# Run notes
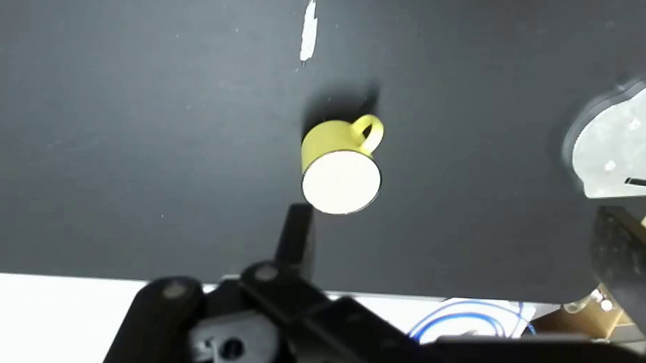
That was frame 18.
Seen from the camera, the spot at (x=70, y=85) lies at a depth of 60 cm.
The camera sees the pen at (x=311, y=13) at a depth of 58 cm.
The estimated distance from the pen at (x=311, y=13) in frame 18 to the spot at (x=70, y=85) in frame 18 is 28 cm.
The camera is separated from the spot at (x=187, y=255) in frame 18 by 77 cm.
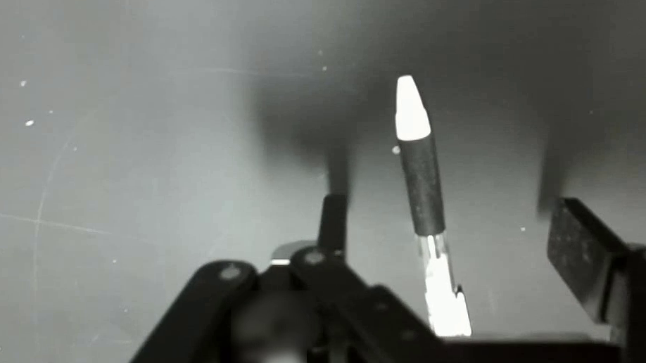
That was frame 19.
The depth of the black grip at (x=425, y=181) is 18 cm.
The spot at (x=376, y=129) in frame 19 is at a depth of 17 cm.
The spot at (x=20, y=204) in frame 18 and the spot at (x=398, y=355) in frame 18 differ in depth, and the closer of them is the spot at (x=398, y=355) in frame 18.
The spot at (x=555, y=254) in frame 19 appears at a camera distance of 16 cm.
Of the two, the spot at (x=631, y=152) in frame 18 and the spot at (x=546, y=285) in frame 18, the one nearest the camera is the spot at (x=631, y=152) in frame 18.
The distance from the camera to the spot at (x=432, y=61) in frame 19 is 16 cm.
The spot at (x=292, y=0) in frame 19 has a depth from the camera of 16 cm.
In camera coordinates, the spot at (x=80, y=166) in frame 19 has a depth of 18 cm.
